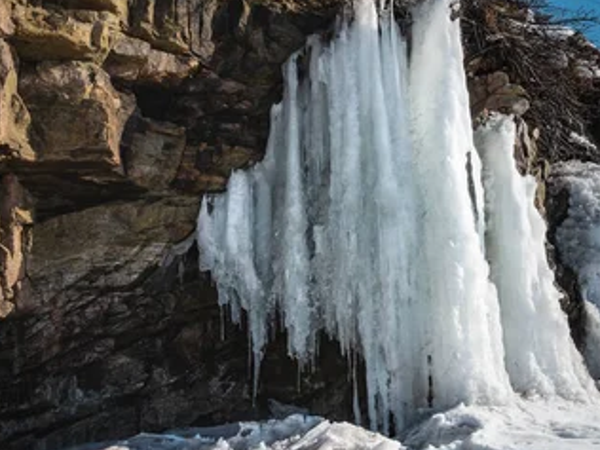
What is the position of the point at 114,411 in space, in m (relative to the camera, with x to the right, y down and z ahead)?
(-1.58, 1.61, 6.48)

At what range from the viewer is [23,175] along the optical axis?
586 cm

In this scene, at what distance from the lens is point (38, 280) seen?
616cm

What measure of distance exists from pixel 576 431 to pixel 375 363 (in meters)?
1.70

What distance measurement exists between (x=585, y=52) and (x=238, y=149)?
5713mm

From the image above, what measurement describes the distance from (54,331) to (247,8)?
3.18 m

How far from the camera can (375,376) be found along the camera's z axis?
584 cm

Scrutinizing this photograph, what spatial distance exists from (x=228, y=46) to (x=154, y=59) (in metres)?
0.67

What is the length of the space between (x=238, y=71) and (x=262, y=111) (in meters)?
0.42

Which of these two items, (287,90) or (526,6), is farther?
(526,6)

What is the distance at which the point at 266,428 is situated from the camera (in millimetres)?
5631

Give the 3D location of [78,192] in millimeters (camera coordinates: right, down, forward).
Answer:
(-1796, -268, 6165)

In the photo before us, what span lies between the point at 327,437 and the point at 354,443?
0.20m

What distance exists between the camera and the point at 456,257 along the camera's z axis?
585cm

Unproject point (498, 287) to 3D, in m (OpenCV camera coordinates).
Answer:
(1.85, 0.58, 6.51)

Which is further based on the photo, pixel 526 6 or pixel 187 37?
pixel 526 6

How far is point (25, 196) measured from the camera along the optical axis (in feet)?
19.8

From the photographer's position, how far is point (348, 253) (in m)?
6.16

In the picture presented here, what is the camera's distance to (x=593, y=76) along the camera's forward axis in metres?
9.62

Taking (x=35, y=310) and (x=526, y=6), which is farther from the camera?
(x=526, y=6)

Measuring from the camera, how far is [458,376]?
5606mm
